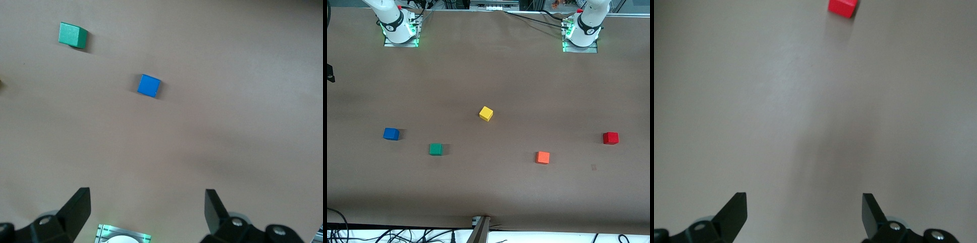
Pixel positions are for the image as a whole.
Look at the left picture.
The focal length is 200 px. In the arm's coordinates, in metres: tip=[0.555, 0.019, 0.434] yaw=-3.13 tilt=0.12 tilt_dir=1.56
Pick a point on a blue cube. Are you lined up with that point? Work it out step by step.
Blue cube: at (149, 85)
Going straight down, the gripper lands at: (157, 108)
Error right in the picture ≈ -0.021 m
Error up in the picture ≈ 0.072 m
Picture right, in the arm's axes = (cos(yaw), sin(yaw)) = (cos(-3.13), sin(-3.13)) = (-1.000, -0.012)
Picture up, in the arm's axes = (-sin(yaw), cos(yaw)) = (0.012, -1.000)
Move = error right · picture right + error up · picture up = -0.021 · (-1.000, -0.012) + 0.072 · (0.012, -1.000) = (0.022, -0.072) m
New position = tip + move = (0.555, 0.019) + (0.022, -0.072) = (0.577, -0.053) m
Distance to move = √(0.022² + (-0.072)²) = 0.075 m
Lined up (within 0.02 m)? 0.075 ≥ 0.02, so no
